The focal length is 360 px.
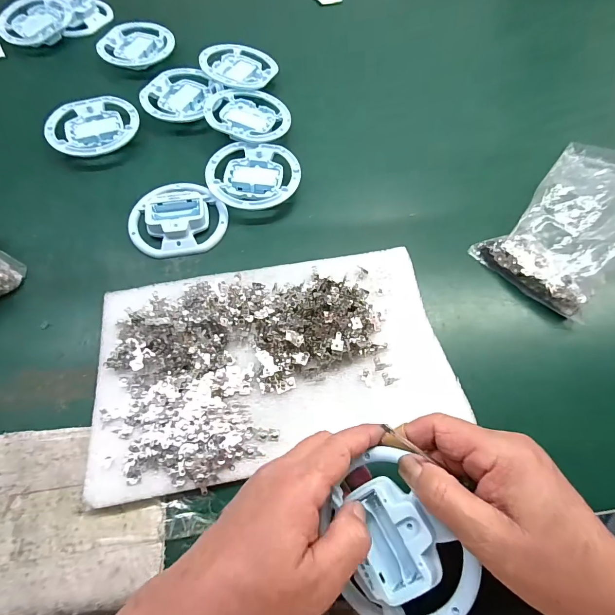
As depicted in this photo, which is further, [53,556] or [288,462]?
[53,556]

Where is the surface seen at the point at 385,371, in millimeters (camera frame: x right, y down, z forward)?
(70, 57, 322)

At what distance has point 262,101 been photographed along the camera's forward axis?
49.0 cm

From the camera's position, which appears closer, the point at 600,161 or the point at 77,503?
the point at 77,503

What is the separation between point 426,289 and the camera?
0.377 metres

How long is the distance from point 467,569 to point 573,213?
14.60 inches

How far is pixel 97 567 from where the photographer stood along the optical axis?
254mm

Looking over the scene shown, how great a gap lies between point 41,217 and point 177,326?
227 mm

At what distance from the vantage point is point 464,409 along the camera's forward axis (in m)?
0.313

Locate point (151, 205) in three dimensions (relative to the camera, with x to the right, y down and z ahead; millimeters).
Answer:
(-170, -111, 393)

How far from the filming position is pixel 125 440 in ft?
0.935

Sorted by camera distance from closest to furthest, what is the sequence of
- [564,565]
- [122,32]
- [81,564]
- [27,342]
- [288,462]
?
[564,565] < [288,462] < [81,564] < [27,342] < [122,32]

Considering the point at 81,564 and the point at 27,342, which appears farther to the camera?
the point at 27,342

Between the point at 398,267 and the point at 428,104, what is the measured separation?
1.220ft

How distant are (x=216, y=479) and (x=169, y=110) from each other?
0.454 meters

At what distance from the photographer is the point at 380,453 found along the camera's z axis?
247 millimetres

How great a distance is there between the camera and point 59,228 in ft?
1.289

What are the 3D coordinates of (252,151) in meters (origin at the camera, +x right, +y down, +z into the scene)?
(-0.067, -0.190, 0.439)

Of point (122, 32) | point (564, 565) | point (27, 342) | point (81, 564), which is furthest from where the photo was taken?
point (122, 32)

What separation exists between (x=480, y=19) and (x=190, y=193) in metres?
0.746

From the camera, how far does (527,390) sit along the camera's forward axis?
33.7 centimetres

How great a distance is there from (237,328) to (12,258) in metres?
0.243

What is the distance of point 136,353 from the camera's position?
314mm
